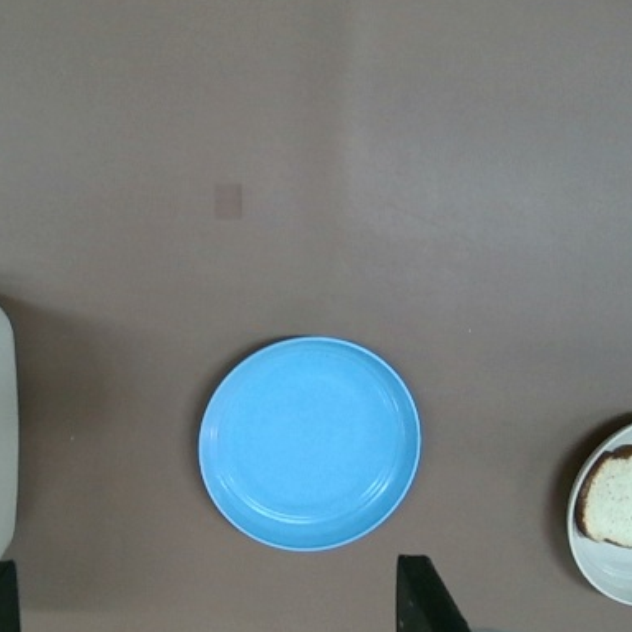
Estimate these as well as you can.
Input: Compute the distance from the fingertips to the blue plate @ (310, 435). Tell me briefly.
Output: 42.4 cm, roughly.
